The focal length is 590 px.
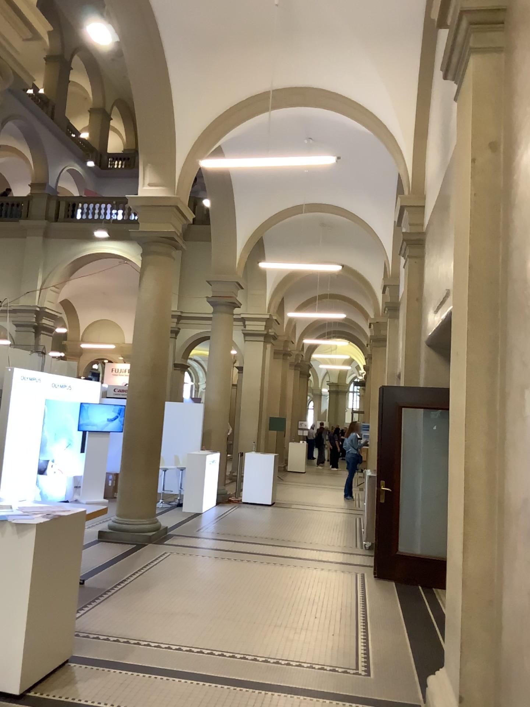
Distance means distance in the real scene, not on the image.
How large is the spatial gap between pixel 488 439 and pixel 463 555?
2.10ft

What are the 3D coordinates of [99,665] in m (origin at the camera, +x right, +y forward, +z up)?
(-1.11, 3.90, -2.08)

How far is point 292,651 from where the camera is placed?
4234 mm

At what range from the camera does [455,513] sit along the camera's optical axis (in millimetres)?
3283

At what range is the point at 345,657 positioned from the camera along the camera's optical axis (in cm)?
417

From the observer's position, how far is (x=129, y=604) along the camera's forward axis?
194 inches

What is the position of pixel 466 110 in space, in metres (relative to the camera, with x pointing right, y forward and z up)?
(1.16, 3.41, 1.40)

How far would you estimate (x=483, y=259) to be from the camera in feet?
10.9

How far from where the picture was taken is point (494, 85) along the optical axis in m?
3.39

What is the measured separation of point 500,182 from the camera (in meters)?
3.35

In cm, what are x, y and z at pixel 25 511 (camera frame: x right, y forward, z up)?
(-154, 375, -102)

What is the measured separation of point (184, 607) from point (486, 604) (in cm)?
280

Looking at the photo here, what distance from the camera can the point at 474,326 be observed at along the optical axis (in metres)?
3.29

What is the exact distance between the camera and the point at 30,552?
11.5 feet
